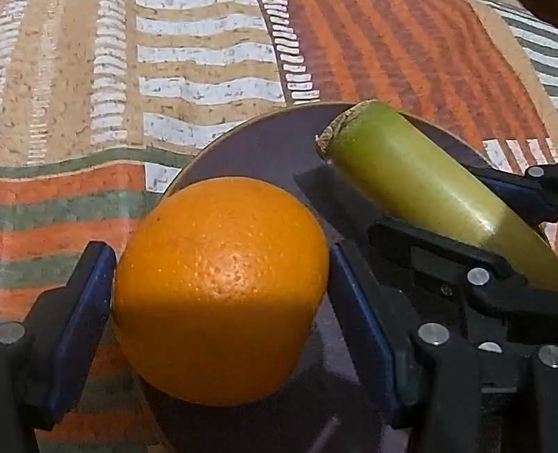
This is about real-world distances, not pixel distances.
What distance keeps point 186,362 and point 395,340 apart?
0.05 m

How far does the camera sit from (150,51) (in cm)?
19.5

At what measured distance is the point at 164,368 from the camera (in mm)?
97

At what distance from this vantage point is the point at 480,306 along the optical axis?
109 millimetres

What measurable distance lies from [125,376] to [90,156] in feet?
0.30

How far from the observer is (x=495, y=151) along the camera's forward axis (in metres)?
0.23

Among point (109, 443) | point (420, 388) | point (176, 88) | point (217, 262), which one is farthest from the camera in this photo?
point (176, 88)

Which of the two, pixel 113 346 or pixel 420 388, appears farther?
pixel 113 346

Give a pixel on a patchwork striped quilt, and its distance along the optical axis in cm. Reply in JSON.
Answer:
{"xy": [84, 24], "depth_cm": 18.6}

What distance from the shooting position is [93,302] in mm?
93

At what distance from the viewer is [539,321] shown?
3.94 inches

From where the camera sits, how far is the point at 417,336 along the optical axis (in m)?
0.08

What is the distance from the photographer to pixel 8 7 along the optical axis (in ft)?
0.60

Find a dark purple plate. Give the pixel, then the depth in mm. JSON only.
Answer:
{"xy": [279, 450], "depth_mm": 139}

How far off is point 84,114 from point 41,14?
0.08 m

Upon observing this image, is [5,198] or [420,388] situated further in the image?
[5,198]

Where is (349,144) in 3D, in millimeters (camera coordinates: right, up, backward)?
(25, 29, -150)

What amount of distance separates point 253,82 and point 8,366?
0.585 feet

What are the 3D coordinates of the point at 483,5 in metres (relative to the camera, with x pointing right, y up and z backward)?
(0.188, 0.182, -0.312)
